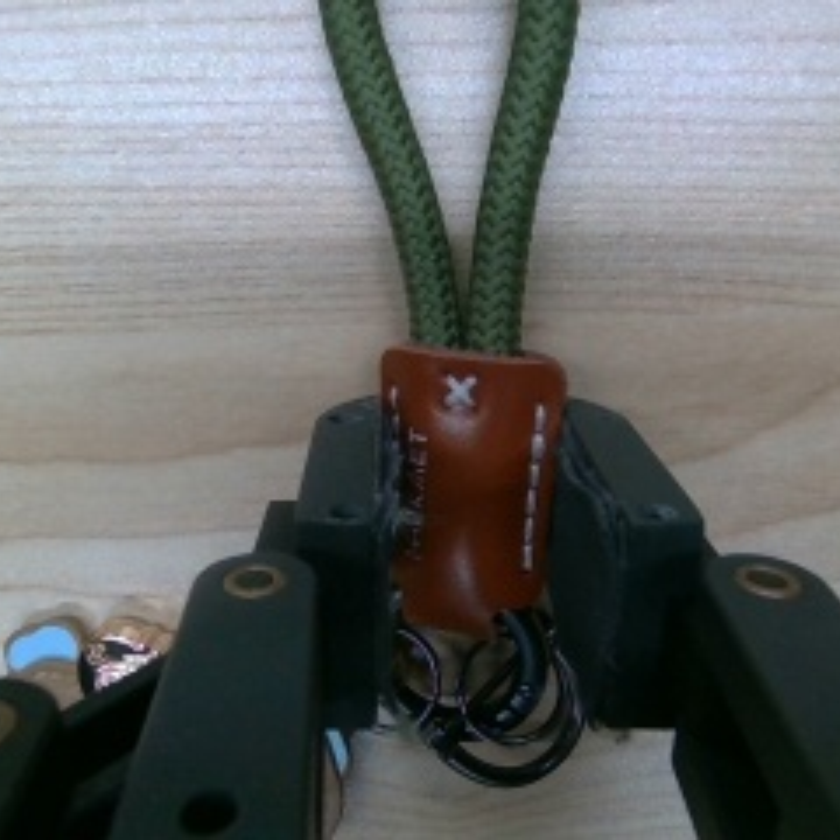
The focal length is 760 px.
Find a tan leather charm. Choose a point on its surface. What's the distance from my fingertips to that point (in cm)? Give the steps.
Where the fingertips would meet: at (464, 463), depth ≈ 11.2 cm
Tan leather charm: at (470, 404), depth ≈ 8.0 cm
Forward = object depth - fingertip depth = 8.0 - 11.2 = -3.2 cm
Right of the fingertips ≈ -0.2 cm
Down from the fingertips ≈ -0.8 cm
Straight-line distance = √(forward² + right² + down²) = √((-3.2)² + (-0.2)² + (-0.8)²) = 3.3 cm
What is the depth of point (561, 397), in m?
0.08
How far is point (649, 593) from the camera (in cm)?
7.2
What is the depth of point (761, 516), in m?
0.11
